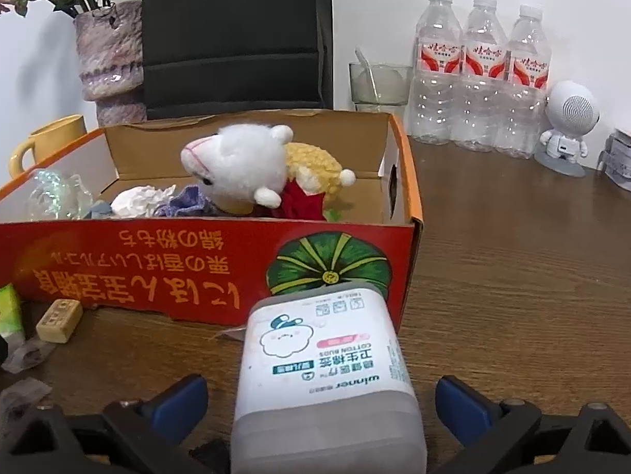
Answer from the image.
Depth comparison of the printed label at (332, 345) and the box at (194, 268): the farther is the box.
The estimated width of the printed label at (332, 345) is 5.9cm.
